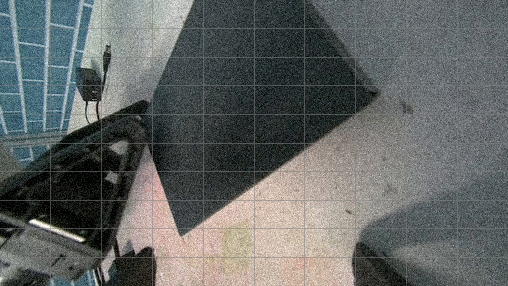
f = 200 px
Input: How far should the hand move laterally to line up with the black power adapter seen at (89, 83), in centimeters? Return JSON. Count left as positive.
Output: {"left_cm": 26}
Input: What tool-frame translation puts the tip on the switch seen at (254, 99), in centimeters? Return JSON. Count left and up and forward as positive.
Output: {"left_cm": 0, "up_cm": 6, "forward_cm": 4}
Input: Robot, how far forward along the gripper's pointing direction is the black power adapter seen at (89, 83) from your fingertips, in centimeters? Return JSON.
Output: {"answer_cm": 27}
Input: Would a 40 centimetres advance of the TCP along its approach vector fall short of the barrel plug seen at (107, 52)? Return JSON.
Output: {"answer": false}
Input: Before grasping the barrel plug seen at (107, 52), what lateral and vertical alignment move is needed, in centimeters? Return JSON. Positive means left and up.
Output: {"left_cm": 21, "up_cm": 6}
